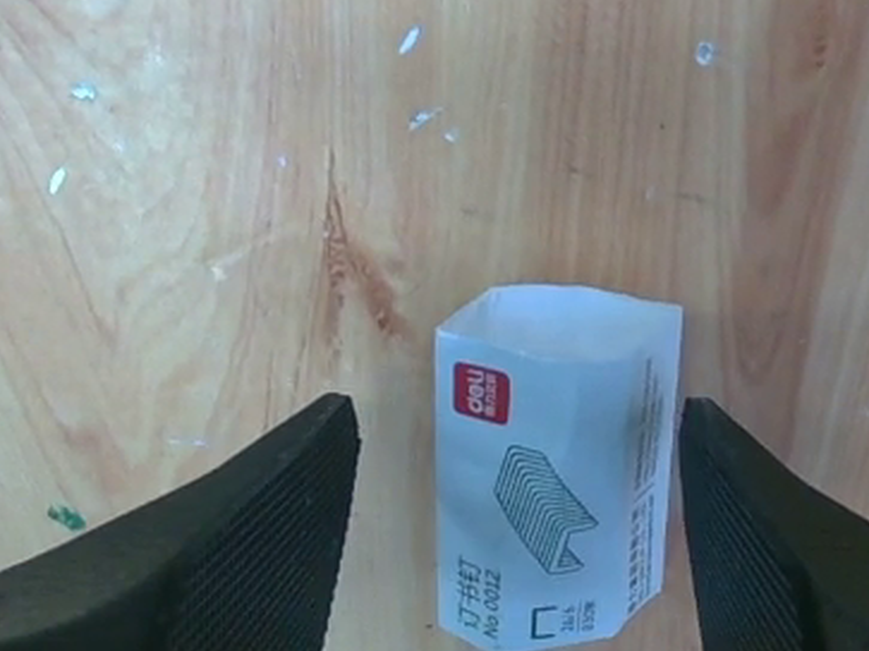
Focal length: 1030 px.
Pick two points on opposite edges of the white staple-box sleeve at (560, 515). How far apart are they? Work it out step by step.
Actual size ≈ 5.6 cm
Edge pixels: (560, 286), (560, 647)
Size in pixels = 647 - 286 = 361 px
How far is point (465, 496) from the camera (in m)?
0.150
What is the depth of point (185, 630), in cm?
8.1
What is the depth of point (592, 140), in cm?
14.6
